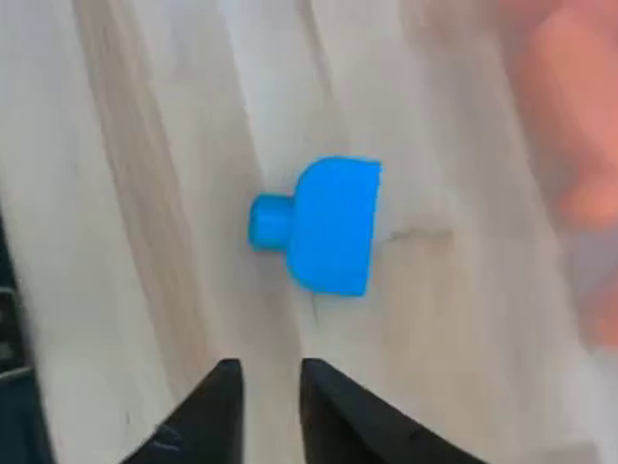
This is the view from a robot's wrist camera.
I'm curious how wide the lone blue block is.
A. 5.8 cm B. 2.7 cm C. 12.6 cm
Answer: A
What's the distance to the lone blue block from the camera position?
A. 7.7 cm B. 24.9 cm C. 44.7 cm D. 13.8 cm
Answer: B
